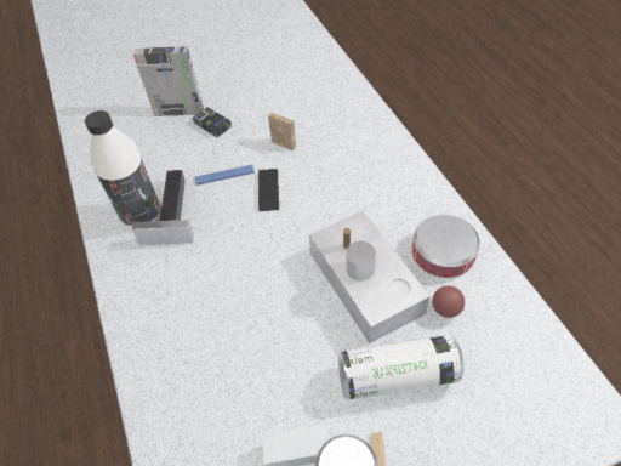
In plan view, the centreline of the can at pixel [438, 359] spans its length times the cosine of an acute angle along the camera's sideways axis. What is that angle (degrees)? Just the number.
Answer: 8
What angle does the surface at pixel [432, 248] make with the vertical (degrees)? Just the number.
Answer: 89
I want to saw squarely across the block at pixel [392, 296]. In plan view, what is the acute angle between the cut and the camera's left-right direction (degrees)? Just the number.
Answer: 25
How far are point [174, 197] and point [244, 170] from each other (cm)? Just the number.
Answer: 11.7
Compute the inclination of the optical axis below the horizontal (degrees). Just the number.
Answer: 53
